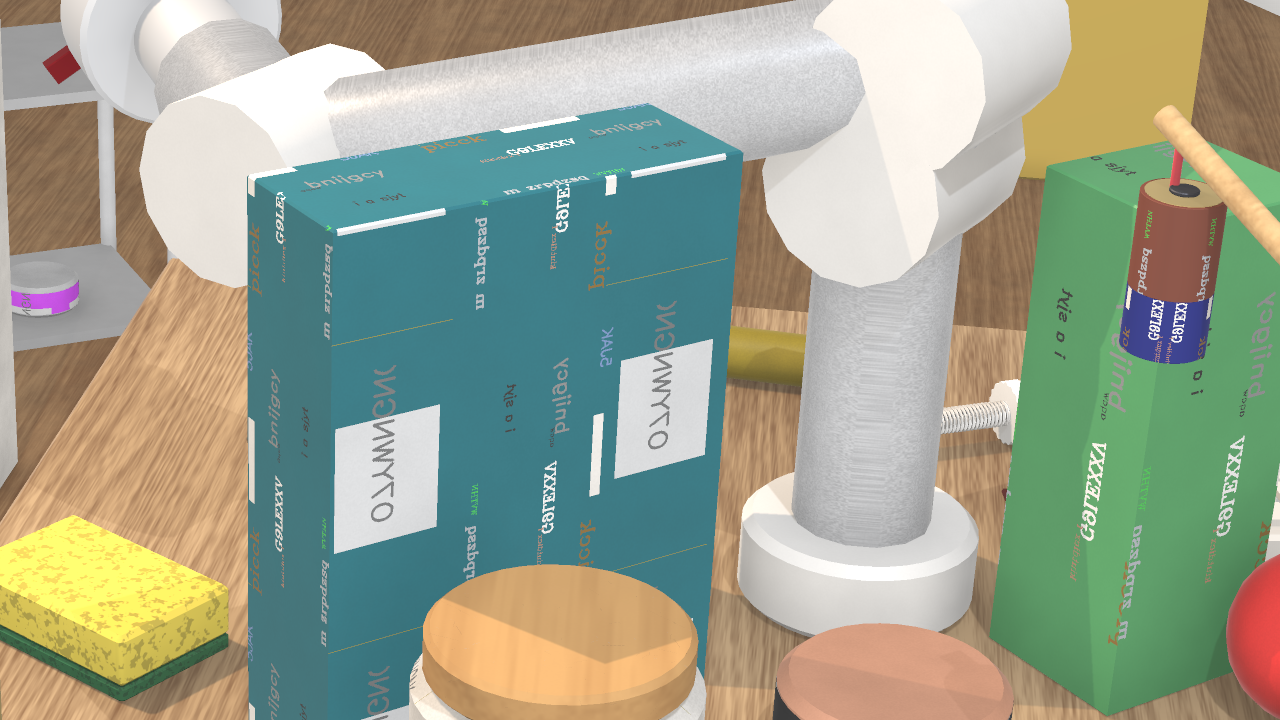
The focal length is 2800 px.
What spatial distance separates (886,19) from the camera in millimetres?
993

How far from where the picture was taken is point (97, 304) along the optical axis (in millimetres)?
3105

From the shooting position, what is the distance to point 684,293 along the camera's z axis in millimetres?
918

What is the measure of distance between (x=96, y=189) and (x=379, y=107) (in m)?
2.507

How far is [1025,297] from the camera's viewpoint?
10.835ft

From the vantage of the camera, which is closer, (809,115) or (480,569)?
(480,569)

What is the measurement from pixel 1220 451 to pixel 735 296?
87.78 inches

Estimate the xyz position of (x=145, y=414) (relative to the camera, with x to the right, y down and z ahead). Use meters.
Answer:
(-0.219, 0.024, 1.244)

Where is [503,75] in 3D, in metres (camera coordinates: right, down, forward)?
(-0.050, -0.103, 1.018)

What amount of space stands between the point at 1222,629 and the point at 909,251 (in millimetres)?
197

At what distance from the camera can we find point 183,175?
1019 millimetres

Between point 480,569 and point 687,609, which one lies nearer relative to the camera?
point 480,569

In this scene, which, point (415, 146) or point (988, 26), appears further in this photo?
point (988, 26)

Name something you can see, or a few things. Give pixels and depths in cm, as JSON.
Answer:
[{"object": "battery", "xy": [1172, 271], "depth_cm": 82.5}]

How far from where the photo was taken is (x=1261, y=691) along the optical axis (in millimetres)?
1036

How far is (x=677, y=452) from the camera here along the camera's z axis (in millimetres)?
943

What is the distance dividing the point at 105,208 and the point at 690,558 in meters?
2.378

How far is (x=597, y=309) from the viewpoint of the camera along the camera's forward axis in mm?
899
